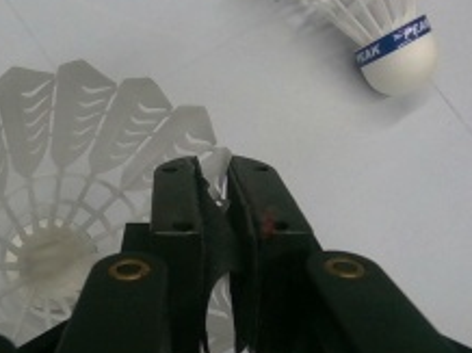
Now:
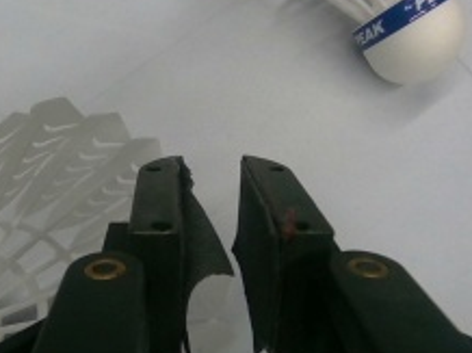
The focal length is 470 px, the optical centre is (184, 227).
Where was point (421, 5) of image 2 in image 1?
[408, 35]
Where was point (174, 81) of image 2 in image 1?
[213, 78]
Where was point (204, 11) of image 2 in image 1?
[238, 26]
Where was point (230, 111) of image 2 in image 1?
[256, 106]
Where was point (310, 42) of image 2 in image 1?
[319, 57]
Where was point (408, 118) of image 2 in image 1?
[391, 122]
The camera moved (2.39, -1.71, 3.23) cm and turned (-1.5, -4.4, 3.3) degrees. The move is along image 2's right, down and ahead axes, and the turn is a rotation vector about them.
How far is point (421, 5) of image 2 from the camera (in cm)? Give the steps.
Same point in image 1: (408, 35)
Lens distortion: small
Corrected for the turn = (408, 35) rotated by (1.5, 4.4, -3.3) degrees = (444, -2)
Disparity in x = 444 - 421 = 23 px
Pixels from centre = 444 - 184 = 260 px
Depth = (focal length * move right - pixels from centre * move ahead) / disparity = (470 * 2.39 - 260 * 3.23) / 23 = (1123.3 - 839.8) / 23 = 283.5 / 23 = 12.3 cm
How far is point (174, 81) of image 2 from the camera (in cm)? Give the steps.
Same point in image 1: (213, 78)
Lens distortion: small
Corrected for the turn = (213, 78) rotated by (1.5, 4.4, -3.3) degrees = (241, 61)
Disparity in x = 241 - 174 = 67 px
Pixels from centre = 241 - 184 = 57 px
Depth = (focal length * move right - pixels from centre * move ahead) / disparity = (470 * 2.39 - 57 * 3.23) / 67 = (1123.3 - 184.11) / 67 = 939.19 / 67 = 14.0 cm
